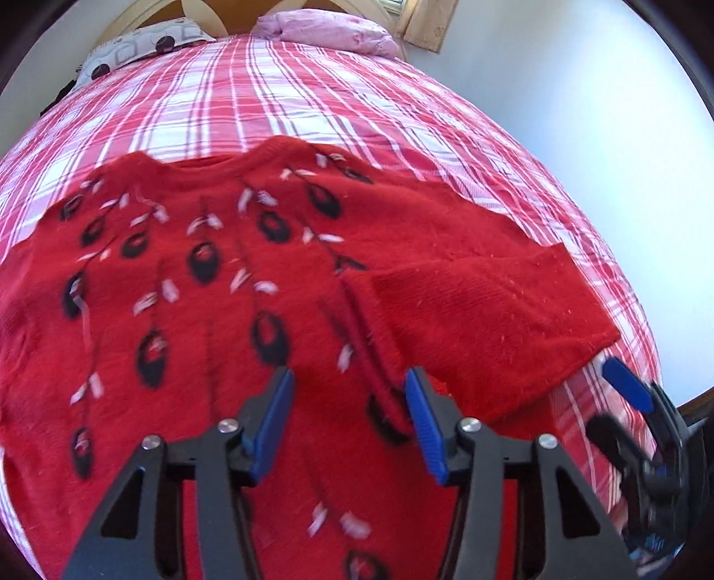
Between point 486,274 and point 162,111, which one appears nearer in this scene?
point 486,274

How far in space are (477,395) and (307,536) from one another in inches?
4.21

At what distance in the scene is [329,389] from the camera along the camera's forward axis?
0.12 meters

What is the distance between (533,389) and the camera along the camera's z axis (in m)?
0.13

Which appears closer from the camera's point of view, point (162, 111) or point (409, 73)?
point (162, 111)

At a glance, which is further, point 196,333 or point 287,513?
point 196,333

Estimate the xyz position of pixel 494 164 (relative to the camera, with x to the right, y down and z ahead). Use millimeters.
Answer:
(238, -229, 358)

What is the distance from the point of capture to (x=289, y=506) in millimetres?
91

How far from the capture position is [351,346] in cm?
13.5

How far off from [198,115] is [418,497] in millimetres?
408

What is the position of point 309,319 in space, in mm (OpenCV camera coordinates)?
(-20, 7, 138)

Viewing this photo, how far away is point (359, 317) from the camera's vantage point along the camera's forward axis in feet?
0.45

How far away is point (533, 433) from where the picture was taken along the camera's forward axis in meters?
0.12

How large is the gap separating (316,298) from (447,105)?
66.5 cm

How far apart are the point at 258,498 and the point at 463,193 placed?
0.32 metres

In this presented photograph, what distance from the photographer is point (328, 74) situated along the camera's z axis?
16.61 inches

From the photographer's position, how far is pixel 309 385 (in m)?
0.12

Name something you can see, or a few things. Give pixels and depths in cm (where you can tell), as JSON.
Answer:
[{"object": "bed", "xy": [312, 98], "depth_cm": 31.9}, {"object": "red knitted sweater", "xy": [187, 285], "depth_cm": 13.3}, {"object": "pink pillow", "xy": [330, 26]}, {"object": "patterned pillow", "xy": [143, 45]}]
